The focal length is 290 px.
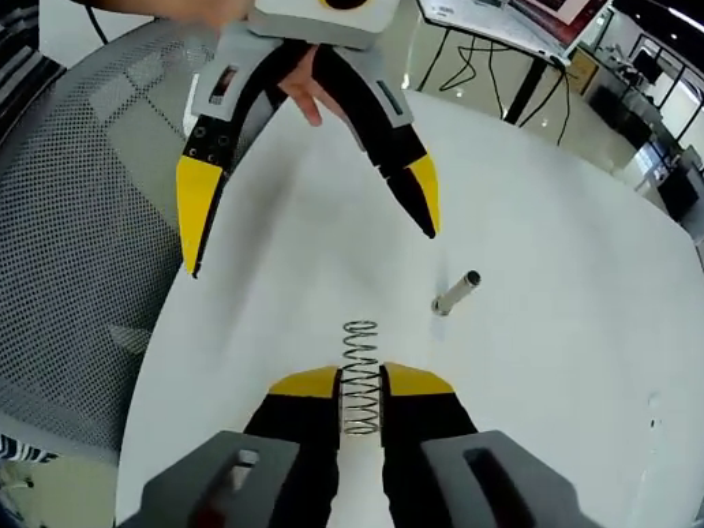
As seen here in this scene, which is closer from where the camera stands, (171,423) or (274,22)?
(274,22)

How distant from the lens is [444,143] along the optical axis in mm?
338

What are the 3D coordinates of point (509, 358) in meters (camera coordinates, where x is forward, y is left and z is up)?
(0.214, -0.135, -0.083)

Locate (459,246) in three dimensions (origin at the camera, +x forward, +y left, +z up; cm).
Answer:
(26.2, -10.2, 1.6)

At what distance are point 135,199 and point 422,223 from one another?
0.24m

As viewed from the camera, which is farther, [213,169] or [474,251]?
[474,251]

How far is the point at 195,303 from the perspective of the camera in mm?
204

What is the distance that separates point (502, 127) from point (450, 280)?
1.059 ft

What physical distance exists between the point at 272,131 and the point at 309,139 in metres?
0.05

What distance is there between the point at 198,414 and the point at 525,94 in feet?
2.79

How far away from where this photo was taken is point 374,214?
0.27m

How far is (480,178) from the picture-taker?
0.32 m

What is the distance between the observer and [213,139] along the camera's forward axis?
0.11m

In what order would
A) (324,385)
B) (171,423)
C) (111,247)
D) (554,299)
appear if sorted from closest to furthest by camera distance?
1. (324,385)
2. (171,423)
3. (111,247)
4. (554,299)

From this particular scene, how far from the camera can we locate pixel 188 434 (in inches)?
6.13

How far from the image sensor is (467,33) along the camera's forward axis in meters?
0.30

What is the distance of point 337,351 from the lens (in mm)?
204

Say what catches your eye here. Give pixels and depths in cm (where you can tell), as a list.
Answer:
- bare metal pin (455, 292): 19.7 cm
- mesh chair (66, 193)
- thin wire spring (360, 355)
